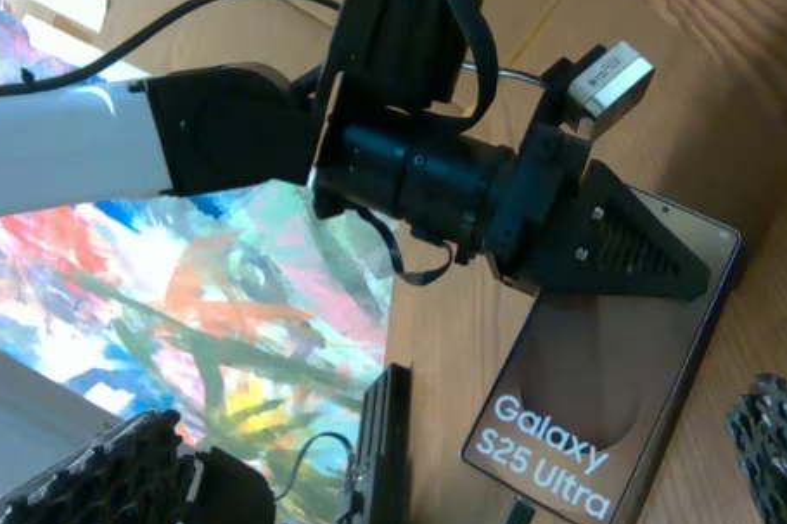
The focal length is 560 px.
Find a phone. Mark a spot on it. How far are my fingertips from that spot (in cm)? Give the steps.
Where the fingertips would meet: at (436, 440), depth ≈ 9.5 cm
Phone: at (568, 441), depth ≈ 26.4 cm
Forward = object depth - fingertip depth = 26.4 - 9.5 = 16.9 cm
Right of the fingertips ≈ 6.2 cm
Down from the fingertips ≈ 6.3 cm
Distance = √(forward² + right² + down²) = √(16.9² + 6.2² + 6.3²) = 19.1 cm
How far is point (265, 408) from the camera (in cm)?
123.7
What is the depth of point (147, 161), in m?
0.27
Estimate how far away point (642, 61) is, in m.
0.28
